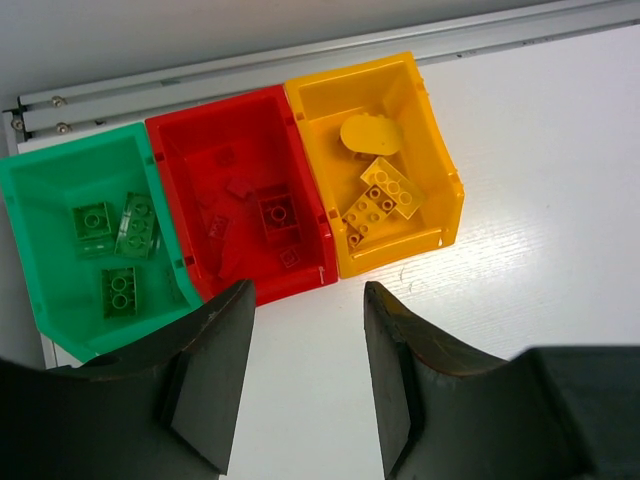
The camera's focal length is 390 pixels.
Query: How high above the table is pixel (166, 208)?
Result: about 8.1 cm
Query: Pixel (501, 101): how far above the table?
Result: about 0.0 cm
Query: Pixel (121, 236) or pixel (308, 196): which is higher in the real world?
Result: pixel (308, 196)
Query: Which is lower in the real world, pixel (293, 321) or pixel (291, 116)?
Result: pixel (293, 321)
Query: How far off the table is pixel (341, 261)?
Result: about 5.6 cm
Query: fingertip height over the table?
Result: about 24.9 cm
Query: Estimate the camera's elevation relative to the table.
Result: about 39.9 cm
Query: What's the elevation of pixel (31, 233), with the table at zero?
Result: about 7.8 cm
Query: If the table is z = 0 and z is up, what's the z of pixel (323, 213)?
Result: about 7.9 cm
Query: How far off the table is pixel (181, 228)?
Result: about 8.4 cm
